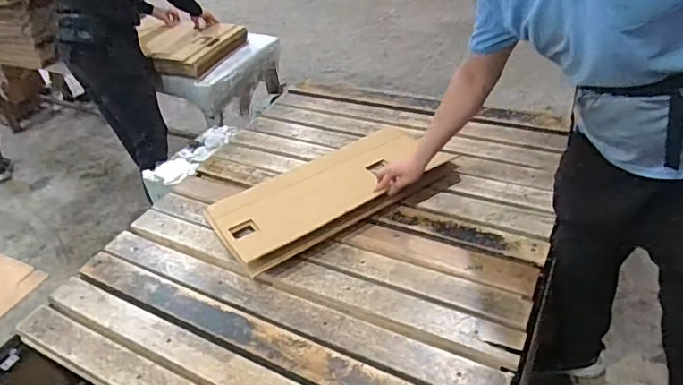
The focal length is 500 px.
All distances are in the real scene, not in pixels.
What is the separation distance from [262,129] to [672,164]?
1.319 m

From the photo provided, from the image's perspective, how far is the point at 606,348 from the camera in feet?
5.100

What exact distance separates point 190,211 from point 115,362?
49.7cm

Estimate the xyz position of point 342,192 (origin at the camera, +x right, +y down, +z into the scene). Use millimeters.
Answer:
(4, 1, 1503)

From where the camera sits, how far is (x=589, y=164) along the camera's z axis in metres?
1.136

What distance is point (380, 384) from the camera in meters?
1.022

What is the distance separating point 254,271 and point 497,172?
76.6 centimetres

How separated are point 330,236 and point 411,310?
0.311m

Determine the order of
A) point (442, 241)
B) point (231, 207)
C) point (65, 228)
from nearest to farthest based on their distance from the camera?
point (442, 241), point (231, 207), point (65, 228)

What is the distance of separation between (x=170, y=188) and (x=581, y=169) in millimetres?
1239

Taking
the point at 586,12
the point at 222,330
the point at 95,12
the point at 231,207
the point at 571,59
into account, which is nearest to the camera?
the point at 586,12

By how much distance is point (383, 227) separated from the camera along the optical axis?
1381mm

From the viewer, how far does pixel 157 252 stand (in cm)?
140.3

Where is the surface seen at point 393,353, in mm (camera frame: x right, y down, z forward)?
(113, 347, 1080)

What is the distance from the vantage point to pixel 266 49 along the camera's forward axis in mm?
2127

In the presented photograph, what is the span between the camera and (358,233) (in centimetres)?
138.1

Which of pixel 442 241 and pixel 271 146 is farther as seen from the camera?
pixel 271 146

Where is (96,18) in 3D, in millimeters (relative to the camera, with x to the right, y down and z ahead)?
(-850, -602, 1727)

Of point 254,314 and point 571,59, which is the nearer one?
point 571,59

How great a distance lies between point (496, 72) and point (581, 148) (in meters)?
0.257

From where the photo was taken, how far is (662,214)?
1.089m

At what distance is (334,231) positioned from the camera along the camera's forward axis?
1361 millimetres

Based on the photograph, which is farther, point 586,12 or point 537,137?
point 537,137
